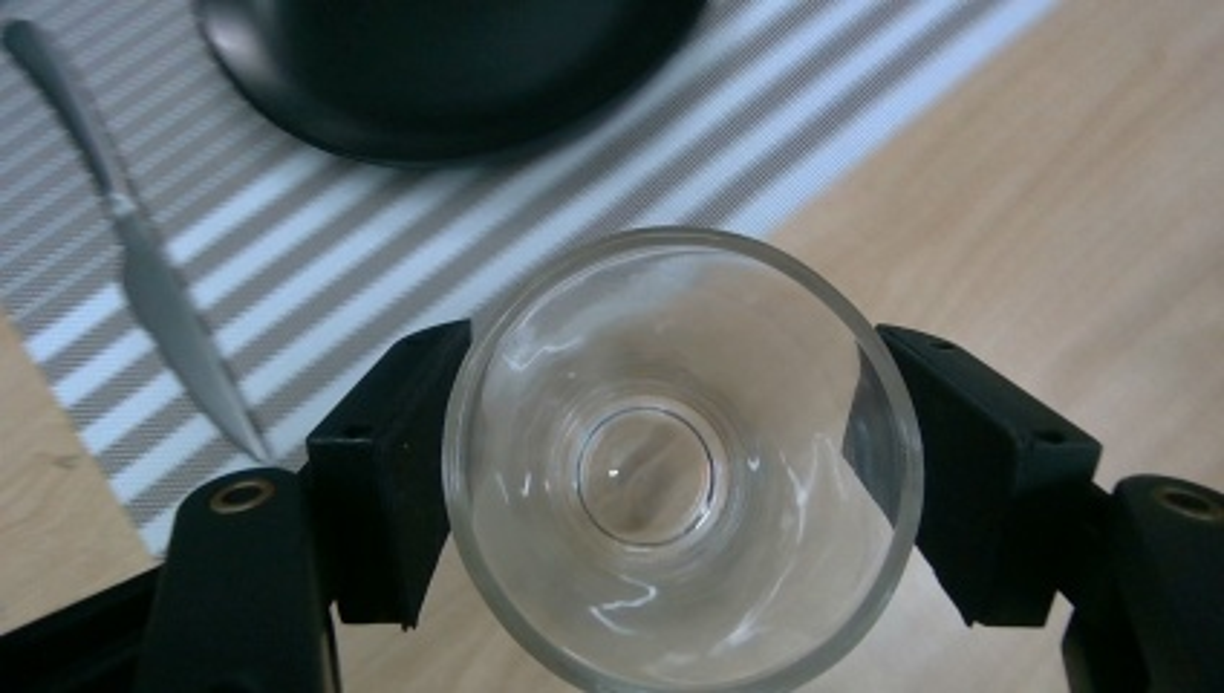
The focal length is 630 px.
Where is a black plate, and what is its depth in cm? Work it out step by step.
Location: (411, 82)
Edges: (235, 82), (639, 82)
Size in pixels = 639 − 235 = 404 px
True size ≈ 15.7 cm
Distance = focal length × true size / size in pixels = 630 × 15.7 / 404 = 24.5 cm
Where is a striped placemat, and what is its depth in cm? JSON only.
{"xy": [333, 252], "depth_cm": 24.7}
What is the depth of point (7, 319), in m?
0.248
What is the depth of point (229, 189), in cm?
25.6
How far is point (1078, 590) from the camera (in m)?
0.071
